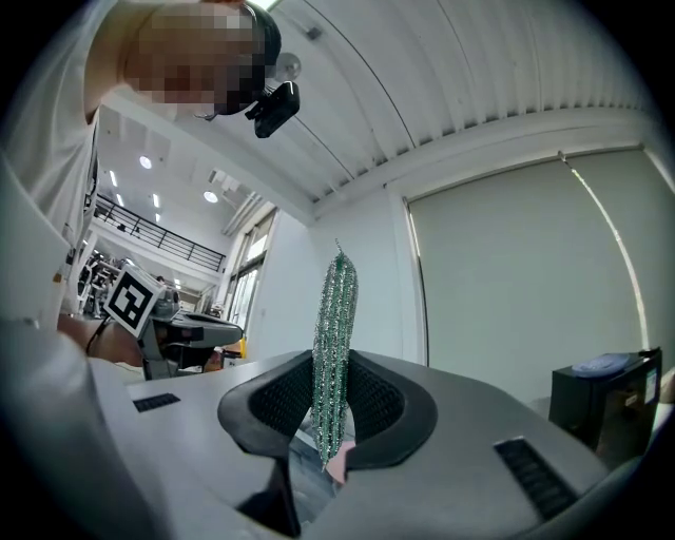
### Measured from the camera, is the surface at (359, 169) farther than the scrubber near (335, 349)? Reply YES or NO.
YES

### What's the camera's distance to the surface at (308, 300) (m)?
Approximately 1.66 m

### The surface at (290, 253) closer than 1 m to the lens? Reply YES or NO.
NO

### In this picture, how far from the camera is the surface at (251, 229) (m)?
Approximately 5.56 m

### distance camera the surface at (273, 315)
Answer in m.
Approximately 1.96 m

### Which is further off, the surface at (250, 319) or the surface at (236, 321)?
The surface at (236, 321)

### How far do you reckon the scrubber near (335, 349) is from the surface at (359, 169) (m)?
Approximately 1.95 m

